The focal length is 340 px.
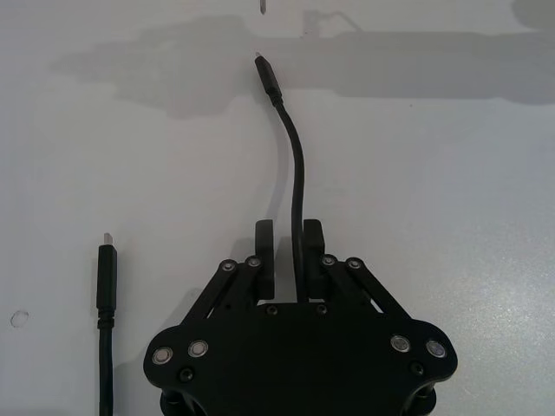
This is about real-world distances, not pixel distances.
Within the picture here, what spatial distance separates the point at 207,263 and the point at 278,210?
0.177 feet

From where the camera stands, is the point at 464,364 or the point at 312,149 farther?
the point at 312,149

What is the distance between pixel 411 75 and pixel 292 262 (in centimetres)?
17.8

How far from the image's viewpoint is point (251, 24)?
300 millimetres

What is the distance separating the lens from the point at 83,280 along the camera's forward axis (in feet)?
0.602

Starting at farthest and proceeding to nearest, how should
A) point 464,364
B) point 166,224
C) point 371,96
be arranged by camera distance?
point 371,96 → point 166,224 → point 464,364

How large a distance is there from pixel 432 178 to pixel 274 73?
0.467 feet

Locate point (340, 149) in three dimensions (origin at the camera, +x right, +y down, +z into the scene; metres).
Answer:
(0.043, -0.041, 0.231)

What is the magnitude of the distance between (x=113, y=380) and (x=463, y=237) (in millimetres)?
202

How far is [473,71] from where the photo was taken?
0.262 metres

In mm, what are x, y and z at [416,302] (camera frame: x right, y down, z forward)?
(75, 50, 182)

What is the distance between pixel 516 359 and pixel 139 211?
0.221 meters

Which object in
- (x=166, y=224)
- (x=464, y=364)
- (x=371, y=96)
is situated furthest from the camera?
(x=371, y=96)

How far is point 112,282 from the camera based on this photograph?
177 millimetres

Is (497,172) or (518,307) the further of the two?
(497,172)

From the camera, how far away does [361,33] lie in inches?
11.24

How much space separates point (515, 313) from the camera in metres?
0.181

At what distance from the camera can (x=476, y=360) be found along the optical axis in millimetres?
169

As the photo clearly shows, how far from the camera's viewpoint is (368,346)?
10.3cm

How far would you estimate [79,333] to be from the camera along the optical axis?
0.170 metres

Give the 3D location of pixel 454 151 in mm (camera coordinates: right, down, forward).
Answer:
(120, -39, 229)

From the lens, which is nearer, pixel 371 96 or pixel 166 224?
pixel 166 224

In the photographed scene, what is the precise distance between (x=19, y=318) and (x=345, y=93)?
9.73 inches
